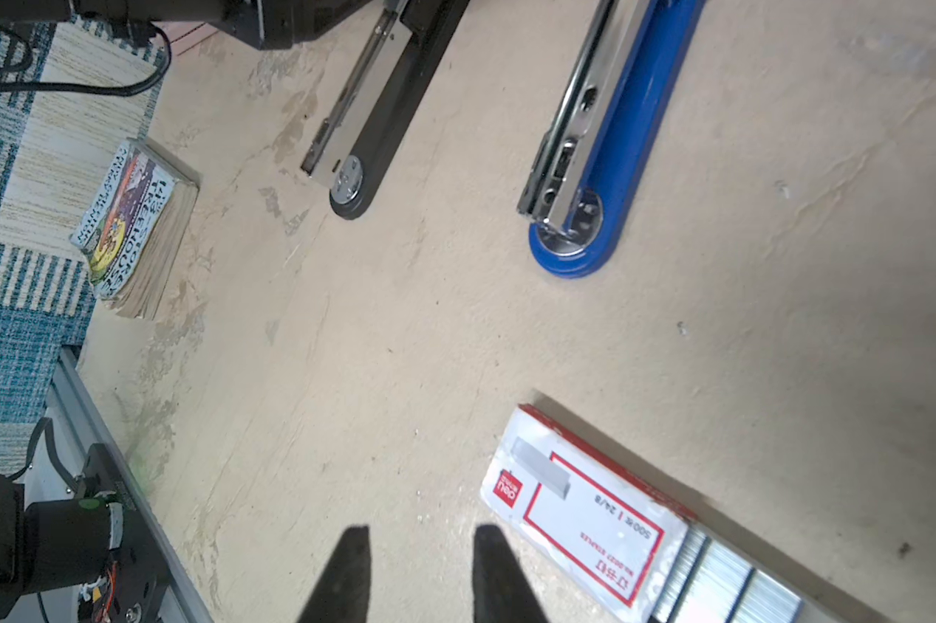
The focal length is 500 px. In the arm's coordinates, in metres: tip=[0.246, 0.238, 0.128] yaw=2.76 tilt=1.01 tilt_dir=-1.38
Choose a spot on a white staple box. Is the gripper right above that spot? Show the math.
White staple box: at (579, 530)
Where the gripper would land: (614, 512)
Gap right in the image ~ -0.013 m
Gap up in the image ~ -0.006 m
Image right, in the arm's axes = (cos(yaw), sin(yaw)) = (cos(2.76), sin(2.76)) = (-0.928, 0.372)
Image up, in the arm's axes = (-sin(yaw), cos(yaw)) = (-0.372, -0.928)
Move = gap right * image right + gap up * image up = -0.013 * (-0.928, 0.372) + (-0.006) * (-0.372, -0.928) = (0.014, 0.001) m
Target = tip + move = (0.246, 0.238) + (0.014, 0.001) = (0.260, 0.239) m
Distance to move = sqrt(0.014**2 + 0.001**2) = 0.014 m
Lined up (within 0.02 m)? 0.014 < 0.02, so yes
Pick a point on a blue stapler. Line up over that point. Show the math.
Blue stapler: at (633, 69)
Where the gripper would land: (614, 512)
Gap right in the image ~ 0.030 m
Gap up in the image ~ 0.152 m
Image right, in the arm's axes = (cos(yaw), sin(yaw)) = (cos(2.76), sin(2.76)) = (-0.928, 0.372)
Image up, in the arm's axes = (-sin(yaw), cos(yaw)) = (-0.372, -0.928)
Move = gap right * image right + gap up * image up = 0.030 * (-0.928, 0.372) + 0.152 * (-0.372, -0.928) = (-0.084, -0.130) m
Target = tip + move = (0.246, 0.238) + (-0.084, -0.130) = (0.162, 0.108) m
Distance to move = sqrt((-0.084)**2 + (-0.130)**2) = 0.155 m
Lined up before moving (within 0.02 m)? 0.155 >= 0.02, so no
